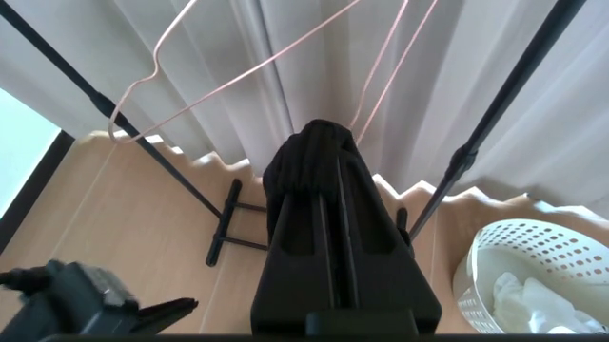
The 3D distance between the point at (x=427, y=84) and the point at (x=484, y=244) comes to 708 mm.
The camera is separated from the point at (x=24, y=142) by 1539 mm.
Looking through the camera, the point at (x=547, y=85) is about 685 mm away.
